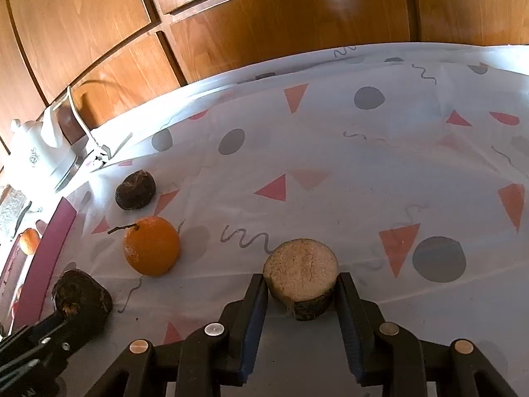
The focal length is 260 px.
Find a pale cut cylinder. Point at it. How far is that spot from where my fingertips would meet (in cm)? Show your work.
Where the fingertips would meet: pixel (302, 282), depth: about 12.9 cm
Pale cut cylinder: pixel (300, 272), depth: about 11.1 cm
Forward = object depth - fingertip depth = 11.1 - 12.9 = -1.8 cm
Right of the fingertips: about -0.1 cm
Down from the fingertips: about -1.0 cm
Distance = sqrt(forward^2 + right^2 + down^2) = sqrt((-1.8)^2 + (-0.1)^2 + (-1.0)^2) = 2.1 cm
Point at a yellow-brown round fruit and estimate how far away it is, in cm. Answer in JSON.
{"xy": [152, 247], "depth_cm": 13.7}
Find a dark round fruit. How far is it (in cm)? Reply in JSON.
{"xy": [136, 191], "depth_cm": 19.6}
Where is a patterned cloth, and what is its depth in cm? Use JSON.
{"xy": [471, 189], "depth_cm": 14.1}
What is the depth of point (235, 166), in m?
0.21
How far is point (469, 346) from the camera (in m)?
0.06
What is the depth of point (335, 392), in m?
0.09
